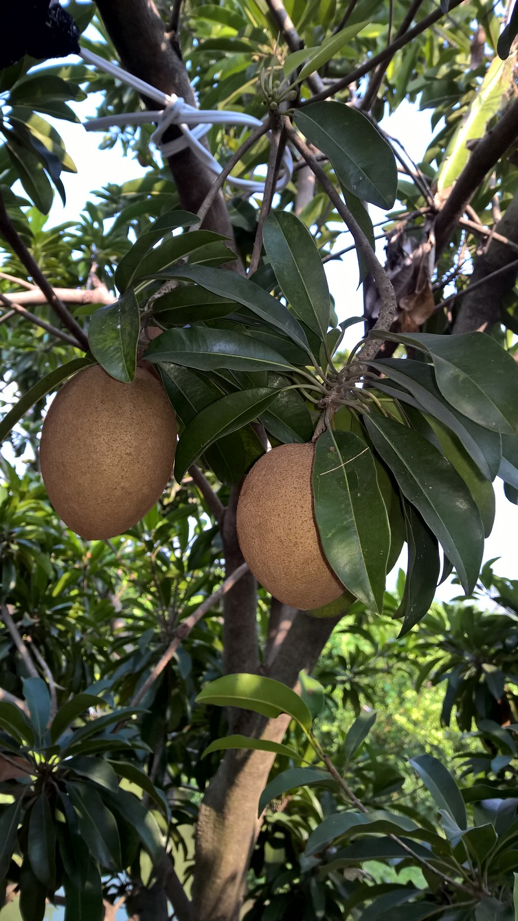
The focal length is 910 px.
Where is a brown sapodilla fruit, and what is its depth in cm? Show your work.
Location: (107, 451)
Endpoints: (89, 538), (137, 368)
Span in pixels = sqrt((137 - 89)^2 + (538 - 368)^2) = 177 px
Real span ≈ 8.7 cm
Distance from the camera = focal length * real span / span in pixels = 910 * 8.7 / 177 = 44.7 cm
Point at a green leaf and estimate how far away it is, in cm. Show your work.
Location: (351, 515)
Endpoints: (335, 432), (377, 611)
Span in pixels = sqrt((377 - 335)^2 + (611 - 432)^2) = 184 px
Real span ≈ 8.4 cm
Distance from the camera = focal length * real span / span in pixels = 910 * 8.4 / 184 = 41.5 cm
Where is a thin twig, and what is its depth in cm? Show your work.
Location: (360, 244)
Endpoints: (287, 120), (388, 329)
Span in pixels = sqrt((388 - 287)^2 + (329 - 120)^2) = 232 px
Real span ≈ 11.5 cm
Distance from the camera = focal length * real span / span in pixels = 910 * 11.5 / 232 = 45.1 cm
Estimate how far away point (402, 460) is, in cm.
43.7
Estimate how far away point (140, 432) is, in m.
0.446
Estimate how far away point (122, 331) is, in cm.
40.2
